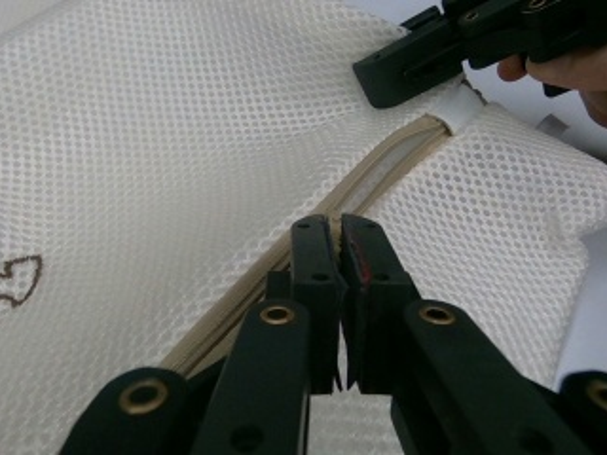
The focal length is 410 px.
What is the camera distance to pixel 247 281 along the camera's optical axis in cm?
11.8

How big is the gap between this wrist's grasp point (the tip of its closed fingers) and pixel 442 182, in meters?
0.079

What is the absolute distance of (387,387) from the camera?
3.07 inches

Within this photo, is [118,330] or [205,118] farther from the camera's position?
[205,118]

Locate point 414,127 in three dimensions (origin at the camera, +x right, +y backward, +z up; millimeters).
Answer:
(47, -178, 43)

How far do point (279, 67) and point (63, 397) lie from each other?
167mm

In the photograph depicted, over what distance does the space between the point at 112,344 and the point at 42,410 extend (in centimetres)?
2.5

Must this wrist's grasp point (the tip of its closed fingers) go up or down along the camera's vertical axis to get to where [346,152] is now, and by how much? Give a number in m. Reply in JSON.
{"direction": "up", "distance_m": 0.039}

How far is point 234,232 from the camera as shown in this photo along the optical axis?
150 mm

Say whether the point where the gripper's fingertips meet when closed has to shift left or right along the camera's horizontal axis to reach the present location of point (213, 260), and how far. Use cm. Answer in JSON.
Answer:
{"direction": "left", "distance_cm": 3.7}

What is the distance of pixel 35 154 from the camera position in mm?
185

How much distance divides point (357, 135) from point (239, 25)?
85 mm

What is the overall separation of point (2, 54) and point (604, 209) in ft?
0.857

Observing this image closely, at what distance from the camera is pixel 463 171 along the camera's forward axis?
6.72 inches

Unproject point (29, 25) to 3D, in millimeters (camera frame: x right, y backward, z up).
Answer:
(-125, -183, 92)

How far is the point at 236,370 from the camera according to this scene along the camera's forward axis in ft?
0.190

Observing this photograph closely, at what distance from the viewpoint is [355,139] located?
7.04 inches

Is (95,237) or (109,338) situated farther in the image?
(95,237)

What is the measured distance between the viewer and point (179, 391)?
0.056 metres

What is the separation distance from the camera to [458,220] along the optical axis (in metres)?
0.167

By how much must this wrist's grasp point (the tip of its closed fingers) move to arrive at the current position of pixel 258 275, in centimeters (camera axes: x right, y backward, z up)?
(-1.9, -0.6, -0.7)

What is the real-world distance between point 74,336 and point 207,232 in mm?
62

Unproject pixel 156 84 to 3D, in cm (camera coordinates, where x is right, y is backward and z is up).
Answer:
(-7.3, -20.3, 7.1)

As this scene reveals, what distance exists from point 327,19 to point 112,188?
12.8 cm

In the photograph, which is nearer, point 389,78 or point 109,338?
point 109,338
